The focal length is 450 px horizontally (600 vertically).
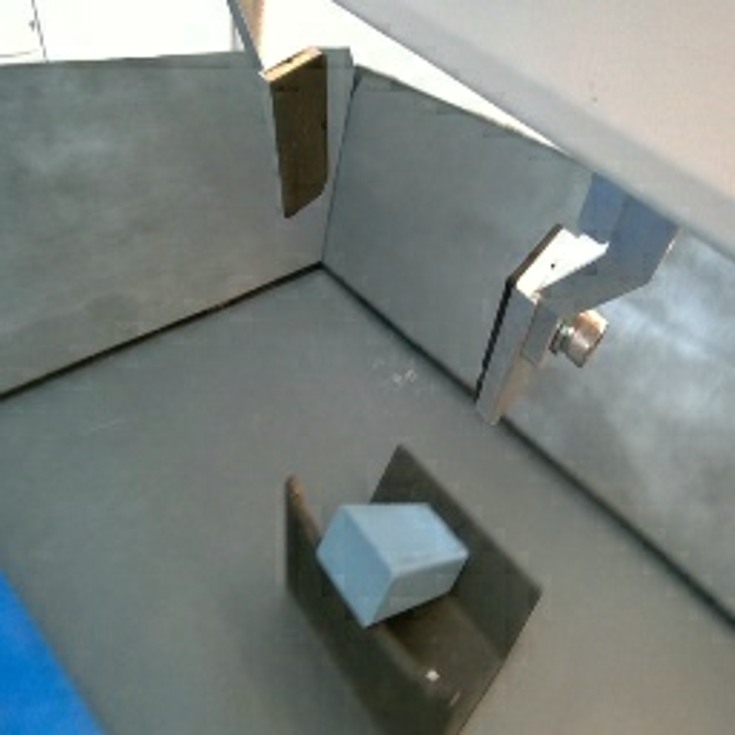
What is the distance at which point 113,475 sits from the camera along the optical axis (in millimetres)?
336

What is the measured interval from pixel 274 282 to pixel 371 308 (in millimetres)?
119

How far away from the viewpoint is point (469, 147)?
0.497 meters

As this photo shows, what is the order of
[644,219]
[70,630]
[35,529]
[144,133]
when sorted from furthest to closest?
[144,133] → [35,529] → [70,630] → [644,219]

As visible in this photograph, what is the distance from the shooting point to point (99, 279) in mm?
415

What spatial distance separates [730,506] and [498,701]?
20.7 cm

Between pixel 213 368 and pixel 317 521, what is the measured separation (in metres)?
0.165

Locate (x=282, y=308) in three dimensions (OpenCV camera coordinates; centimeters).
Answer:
(-8.4, -5.2, 50.0)

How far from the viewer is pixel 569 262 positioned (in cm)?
9.8

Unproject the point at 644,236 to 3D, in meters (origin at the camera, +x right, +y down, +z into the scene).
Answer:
(0.055, -0.019, 0.086)

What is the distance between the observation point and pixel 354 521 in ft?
0.738

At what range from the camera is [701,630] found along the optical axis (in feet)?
1.001

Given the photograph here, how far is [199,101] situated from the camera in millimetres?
487

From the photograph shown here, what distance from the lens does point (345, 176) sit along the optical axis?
57.3cm

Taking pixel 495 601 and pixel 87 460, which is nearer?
pixel 495 601

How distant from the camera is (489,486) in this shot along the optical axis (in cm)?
36.7

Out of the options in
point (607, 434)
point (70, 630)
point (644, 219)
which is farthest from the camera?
point (607, 434)

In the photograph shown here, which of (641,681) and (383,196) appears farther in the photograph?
(383,196)

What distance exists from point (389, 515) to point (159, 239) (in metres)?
0.332

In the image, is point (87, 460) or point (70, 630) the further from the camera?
point (87, 460)

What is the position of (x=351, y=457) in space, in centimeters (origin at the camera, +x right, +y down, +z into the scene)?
(-0.6, 5.4, 37.2)

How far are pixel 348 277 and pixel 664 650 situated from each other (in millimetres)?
389

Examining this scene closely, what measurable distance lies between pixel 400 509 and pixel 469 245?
268mm
